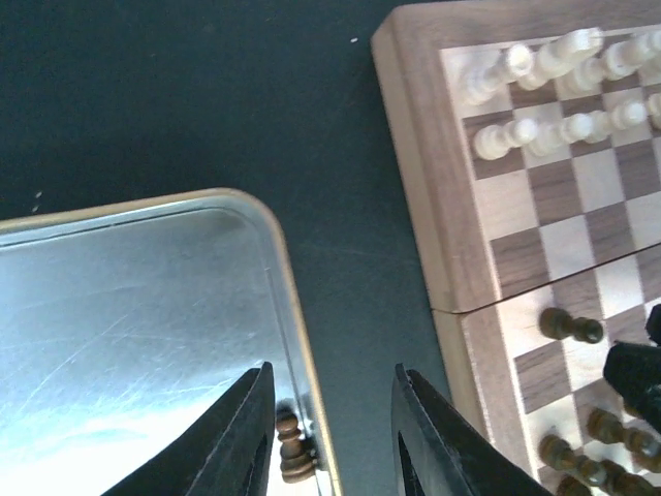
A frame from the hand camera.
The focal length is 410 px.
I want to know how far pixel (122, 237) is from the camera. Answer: About 16.6 centimeters.
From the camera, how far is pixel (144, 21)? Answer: 17.2 centimeters from the camera.
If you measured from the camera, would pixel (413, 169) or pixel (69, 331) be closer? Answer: Pixel (69, 331) is closer.
